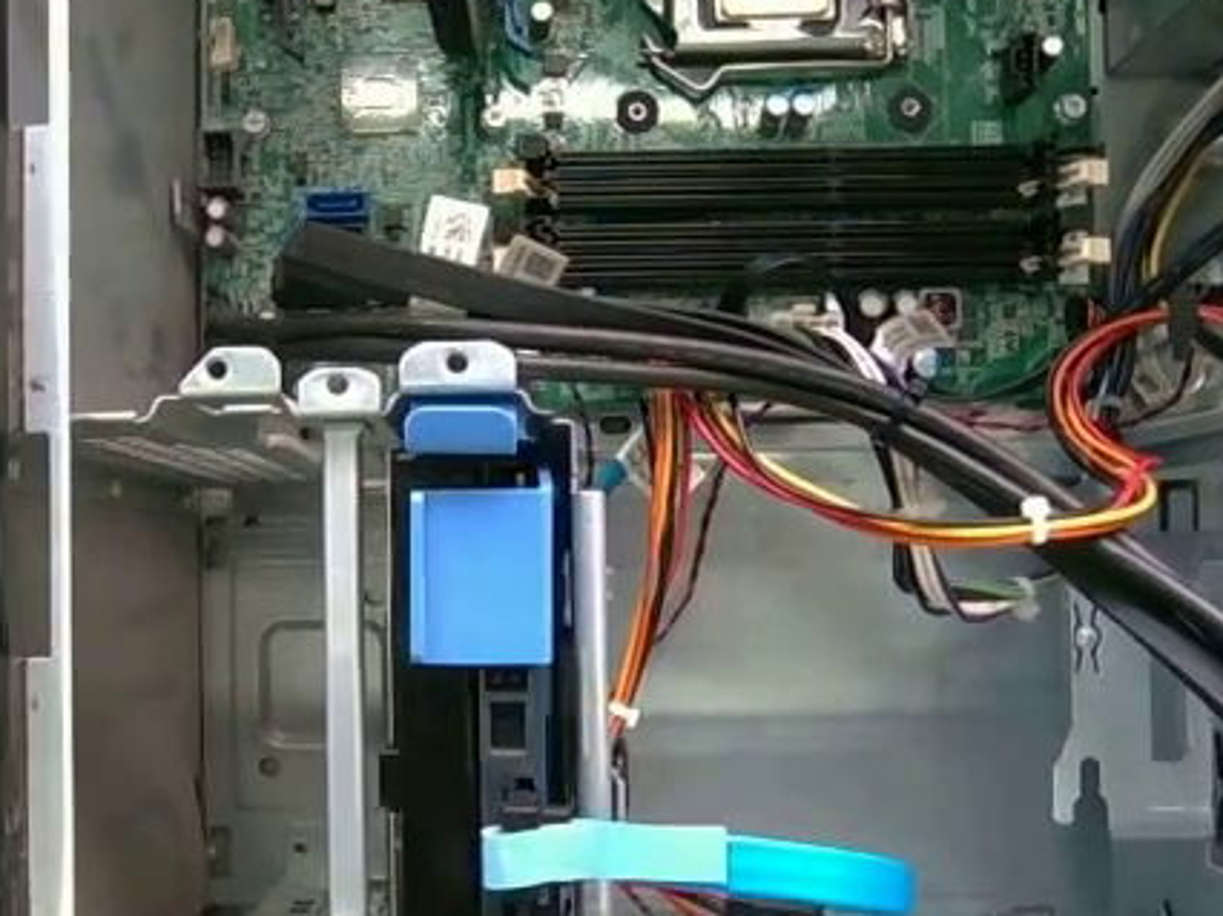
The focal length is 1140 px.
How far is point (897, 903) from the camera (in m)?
0.17
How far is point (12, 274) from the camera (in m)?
0.16
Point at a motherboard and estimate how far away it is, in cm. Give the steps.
Location: (627, 70)
Endpoints: (205, 119), (1089, 119)
Apparent span = 1089 - 205 = 884 px
Real span ~ 24.3 cm
Distance = focal length * real span / apparent span = 1140 * 24.3 / 884 = 31.3 cm
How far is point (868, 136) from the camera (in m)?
0.31
